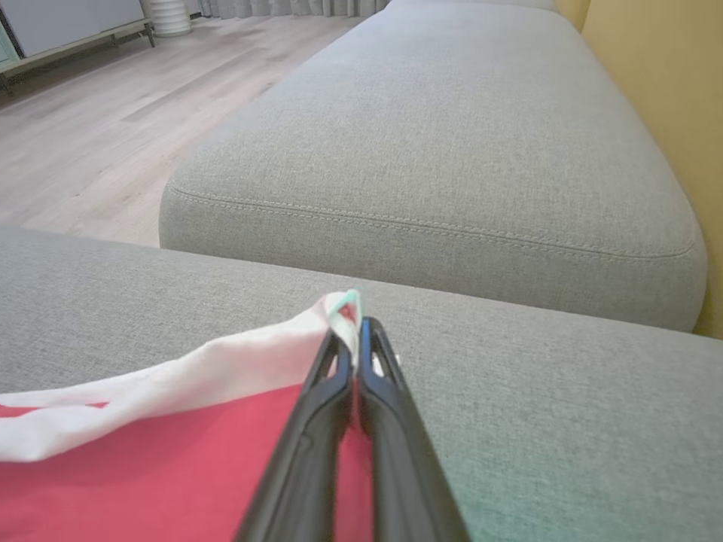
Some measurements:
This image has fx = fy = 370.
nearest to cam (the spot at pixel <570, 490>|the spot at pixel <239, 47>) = spot at pixel <570, 490>
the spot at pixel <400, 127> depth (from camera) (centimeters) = 40.6
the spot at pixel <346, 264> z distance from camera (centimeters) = 34.5
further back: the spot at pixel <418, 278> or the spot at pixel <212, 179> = spot at pixel <212, 179>
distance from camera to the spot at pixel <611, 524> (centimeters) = 11.8
